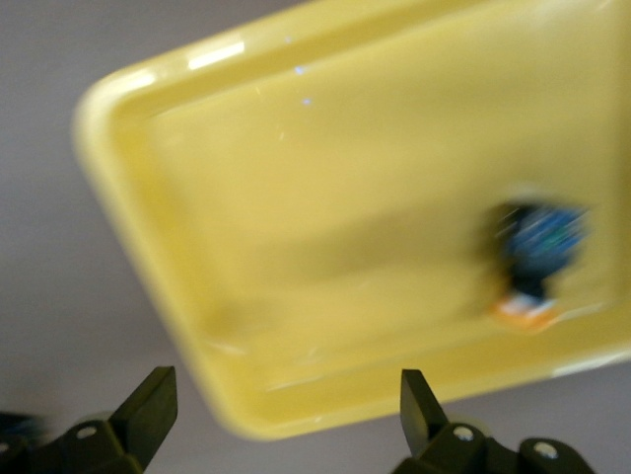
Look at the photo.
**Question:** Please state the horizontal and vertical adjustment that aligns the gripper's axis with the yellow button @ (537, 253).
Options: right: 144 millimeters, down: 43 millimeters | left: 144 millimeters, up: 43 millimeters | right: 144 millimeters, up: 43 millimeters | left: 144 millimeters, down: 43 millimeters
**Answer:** right: 144 millimeters, up: 43 millimeters

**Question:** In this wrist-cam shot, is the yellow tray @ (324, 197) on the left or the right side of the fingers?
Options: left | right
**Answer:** right

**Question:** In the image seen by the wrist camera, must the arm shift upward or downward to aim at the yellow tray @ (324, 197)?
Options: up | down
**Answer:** up

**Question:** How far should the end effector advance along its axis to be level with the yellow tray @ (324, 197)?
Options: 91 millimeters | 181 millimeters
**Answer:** 91 millimeters

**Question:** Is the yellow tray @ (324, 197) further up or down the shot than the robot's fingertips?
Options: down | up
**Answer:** up

